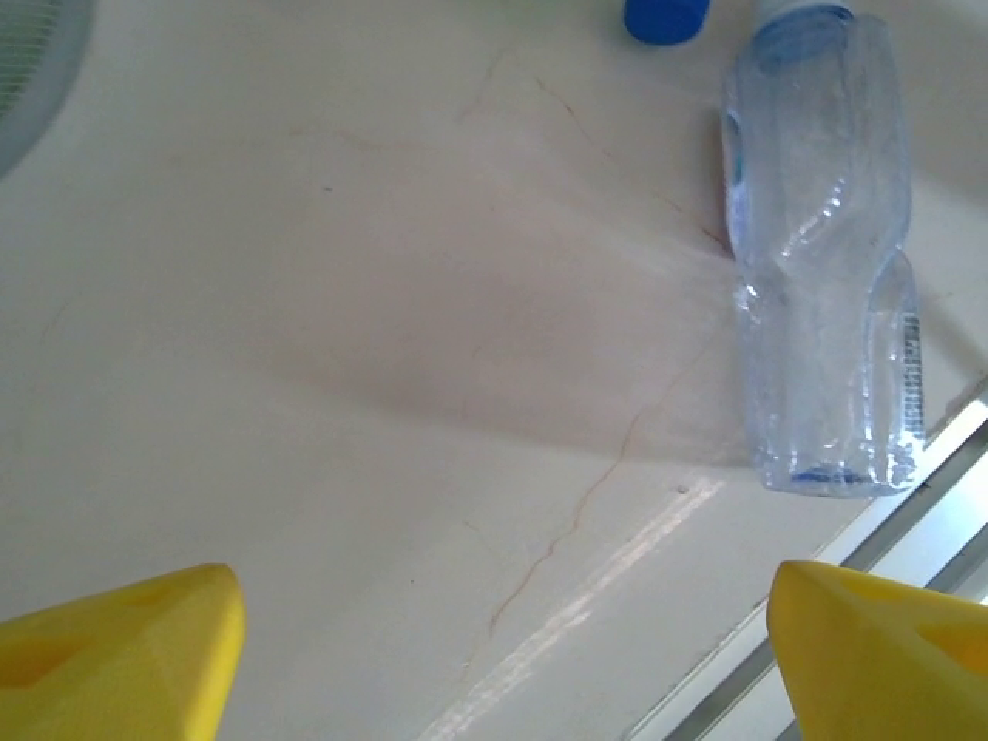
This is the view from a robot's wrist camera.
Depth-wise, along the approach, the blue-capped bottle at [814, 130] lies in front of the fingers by 15 centimeters.
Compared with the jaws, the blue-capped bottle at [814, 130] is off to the right.
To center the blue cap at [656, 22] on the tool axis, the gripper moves 6 centimeters to the right and 9 centimeters up.
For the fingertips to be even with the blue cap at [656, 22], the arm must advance 18 centimeters.
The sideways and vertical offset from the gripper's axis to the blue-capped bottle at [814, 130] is 11 centimeters to the right and 6 centimeters up.
